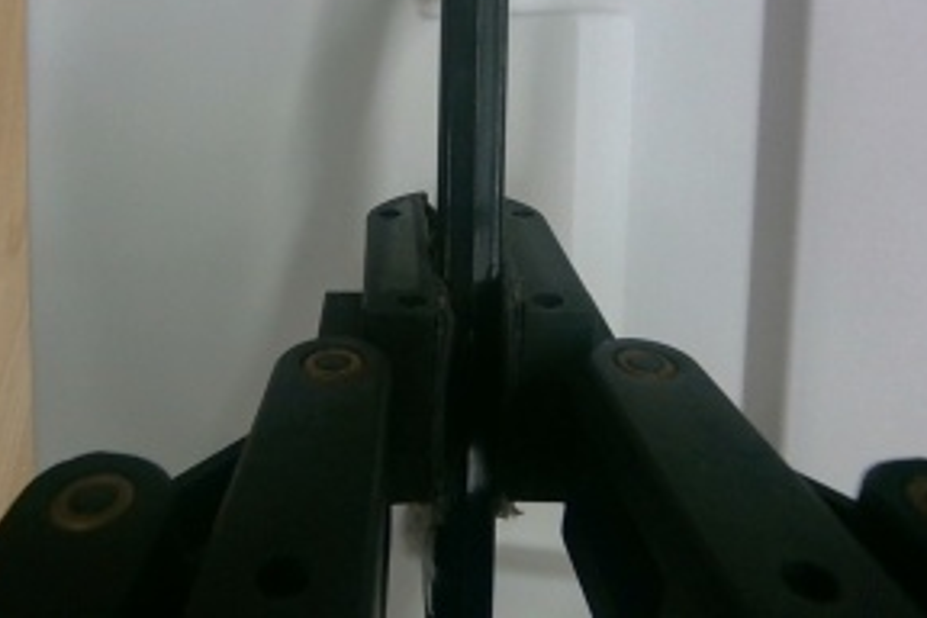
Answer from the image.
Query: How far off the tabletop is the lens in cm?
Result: 32.1 cm
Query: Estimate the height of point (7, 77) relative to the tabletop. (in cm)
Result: 0.0 cm
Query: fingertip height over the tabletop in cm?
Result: 20.8 cm
